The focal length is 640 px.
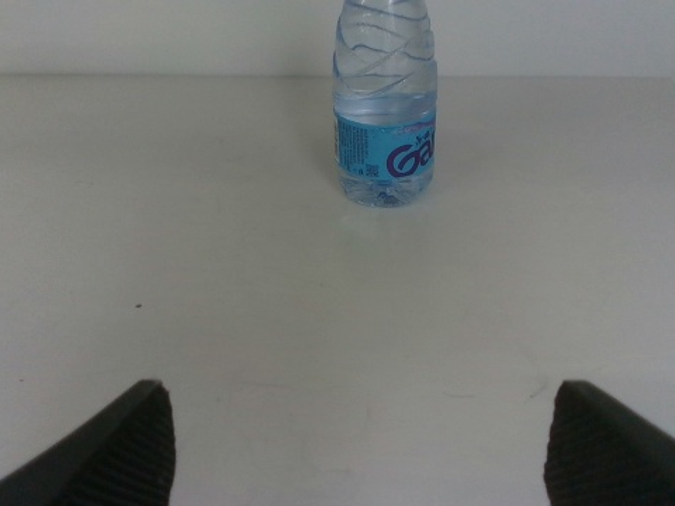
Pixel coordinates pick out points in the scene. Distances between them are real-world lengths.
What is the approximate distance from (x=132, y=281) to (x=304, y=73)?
329 millimetres

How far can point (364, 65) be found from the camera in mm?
380

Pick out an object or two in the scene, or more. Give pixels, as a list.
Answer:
- water bottle (387, 97)

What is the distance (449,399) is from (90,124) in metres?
0.41

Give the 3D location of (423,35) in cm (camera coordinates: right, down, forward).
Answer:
(5.2, -13.1, 38.4)

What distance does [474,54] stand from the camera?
0.60m

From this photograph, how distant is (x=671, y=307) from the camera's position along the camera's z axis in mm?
338

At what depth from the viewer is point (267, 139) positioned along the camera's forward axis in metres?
0.51

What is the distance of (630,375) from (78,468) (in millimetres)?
279

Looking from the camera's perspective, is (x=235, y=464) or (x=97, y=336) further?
(x=97, y=336)

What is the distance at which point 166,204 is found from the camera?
0.44 metres

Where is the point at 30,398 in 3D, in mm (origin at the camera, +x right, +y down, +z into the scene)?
(-147, 69, 303)

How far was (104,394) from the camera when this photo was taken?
0.30 meters

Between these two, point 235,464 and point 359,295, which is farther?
point 359,295

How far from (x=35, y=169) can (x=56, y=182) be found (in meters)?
0.03

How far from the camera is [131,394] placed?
107 millimetres

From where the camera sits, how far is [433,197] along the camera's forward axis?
17.15 inches

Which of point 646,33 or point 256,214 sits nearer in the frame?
point 256,214
